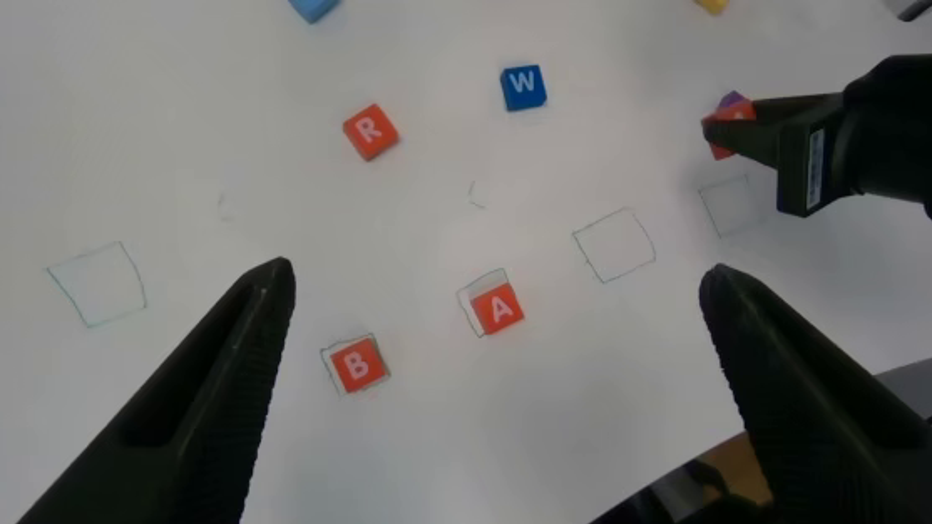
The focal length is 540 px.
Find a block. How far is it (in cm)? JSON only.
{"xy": [370, 131], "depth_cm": 39.7}
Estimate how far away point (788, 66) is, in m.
0.49
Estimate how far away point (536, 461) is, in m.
0.41
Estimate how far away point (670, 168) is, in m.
0.46
